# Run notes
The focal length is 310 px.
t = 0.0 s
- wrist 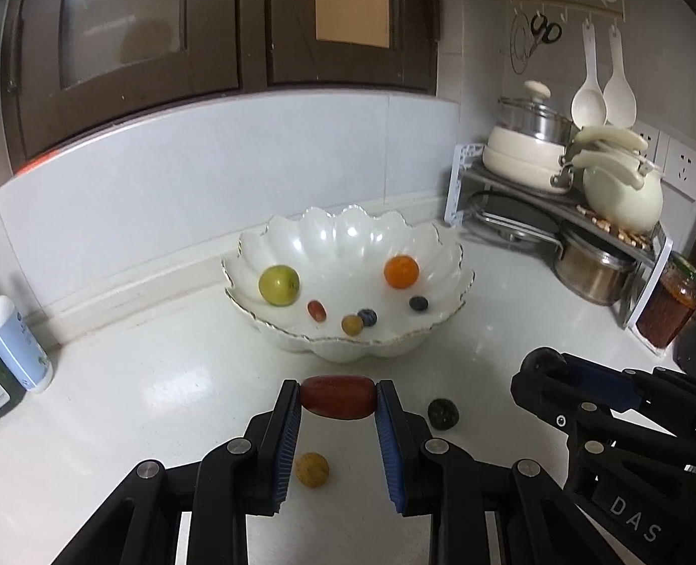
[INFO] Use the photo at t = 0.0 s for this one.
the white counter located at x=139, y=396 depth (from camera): 10 inches
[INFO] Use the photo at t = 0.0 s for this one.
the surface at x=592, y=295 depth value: 16 inches
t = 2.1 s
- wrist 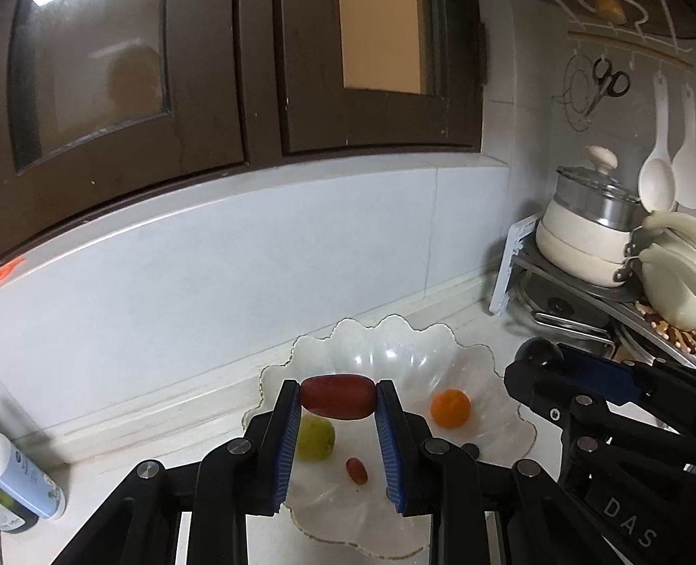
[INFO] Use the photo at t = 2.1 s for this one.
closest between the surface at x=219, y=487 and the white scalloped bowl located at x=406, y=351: the surface at x=219, y=487
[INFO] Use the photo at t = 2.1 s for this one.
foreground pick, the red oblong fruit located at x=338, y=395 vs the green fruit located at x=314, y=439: the red oblong fruit
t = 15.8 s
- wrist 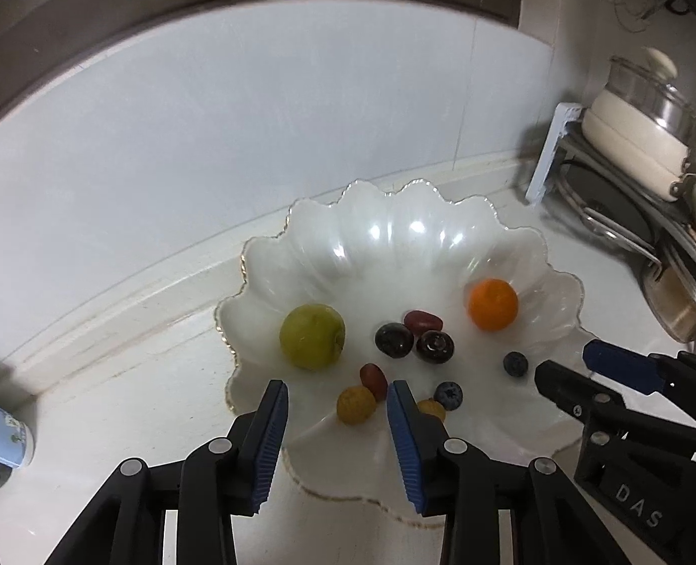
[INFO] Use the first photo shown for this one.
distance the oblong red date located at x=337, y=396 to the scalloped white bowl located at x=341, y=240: 14 inches
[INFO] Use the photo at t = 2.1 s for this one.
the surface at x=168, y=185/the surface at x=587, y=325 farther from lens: the surface at x=587, y=325
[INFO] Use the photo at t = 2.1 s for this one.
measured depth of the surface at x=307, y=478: 10 inches
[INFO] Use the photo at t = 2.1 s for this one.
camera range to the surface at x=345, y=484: 10 inches
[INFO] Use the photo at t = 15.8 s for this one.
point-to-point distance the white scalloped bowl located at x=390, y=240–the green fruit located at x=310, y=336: 5 inches
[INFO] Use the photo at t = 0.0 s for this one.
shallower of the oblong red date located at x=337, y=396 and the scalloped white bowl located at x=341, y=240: the oblong red date
